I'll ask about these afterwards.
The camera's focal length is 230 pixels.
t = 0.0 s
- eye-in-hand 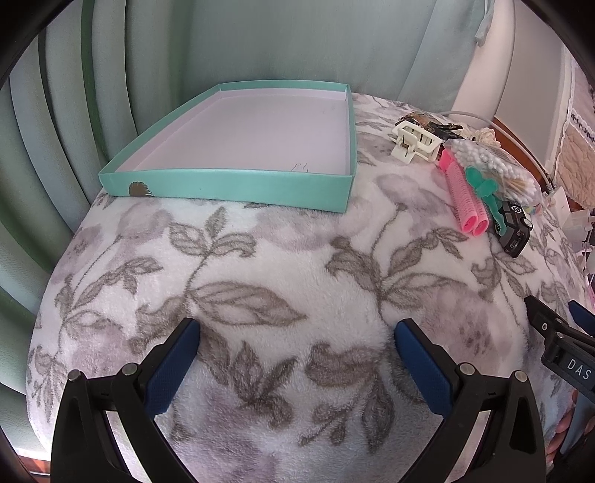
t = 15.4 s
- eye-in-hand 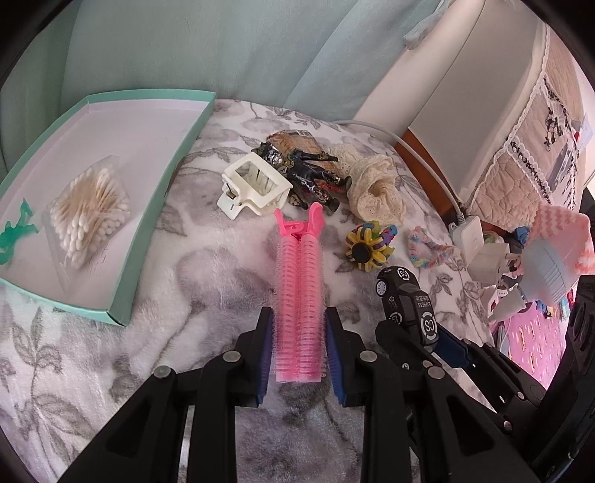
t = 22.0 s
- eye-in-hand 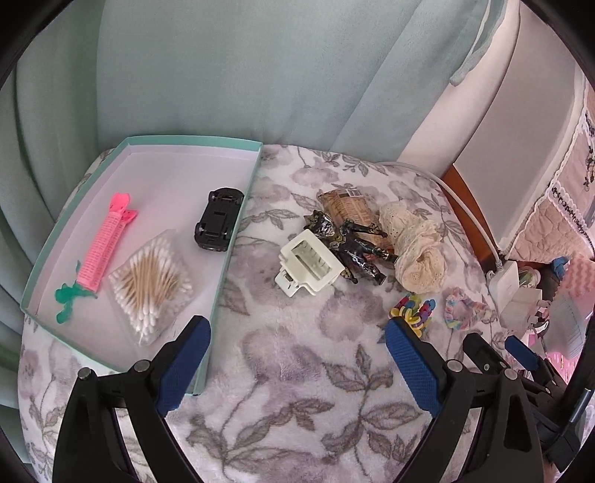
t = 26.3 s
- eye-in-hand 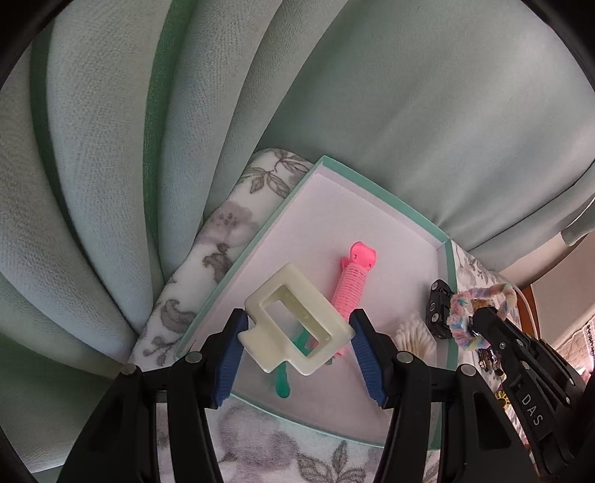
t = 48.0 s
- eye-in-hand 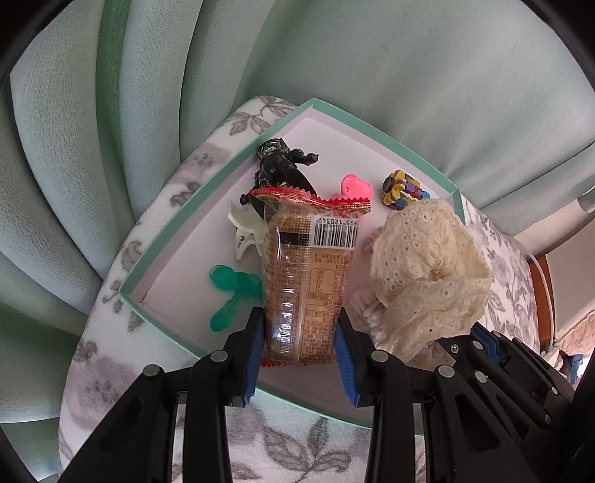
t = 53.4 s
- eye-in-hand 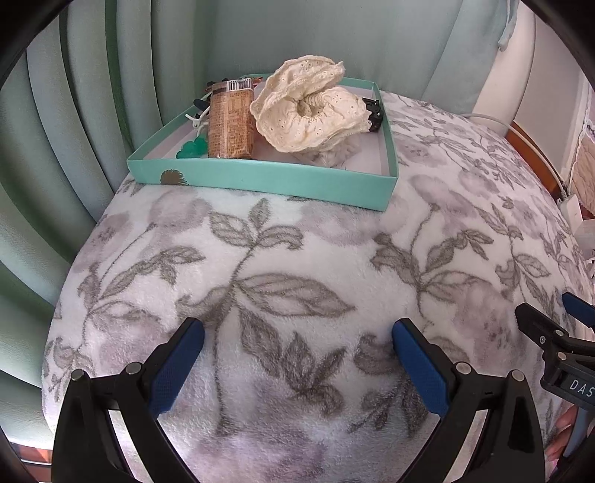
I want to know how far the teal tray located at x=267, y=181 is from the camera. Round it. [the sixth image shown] 6in
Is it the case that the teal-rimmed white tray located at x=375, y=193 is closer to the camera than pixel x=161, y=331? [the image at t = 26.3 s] nope
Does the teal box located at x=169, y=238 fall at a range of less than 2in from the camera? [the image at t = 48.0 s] nope
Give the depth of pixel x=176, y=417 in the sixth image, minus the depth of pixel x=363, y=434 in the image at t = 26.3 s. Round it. -2in
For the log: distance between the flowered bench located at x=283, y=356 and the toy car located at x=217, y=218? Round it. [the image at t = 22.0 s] 5in
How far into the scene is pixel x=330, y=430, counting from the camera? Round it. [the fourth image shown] 5in
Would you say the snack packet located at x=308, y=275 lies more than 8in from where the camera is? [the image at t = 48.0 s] nope
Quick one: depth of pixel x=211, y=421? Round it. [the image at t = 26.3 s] 5in
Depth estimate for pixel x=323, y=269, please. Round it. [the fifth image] 4in
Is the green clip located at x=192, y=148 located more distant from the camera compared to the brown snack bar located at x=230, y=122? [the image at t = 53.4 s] yep
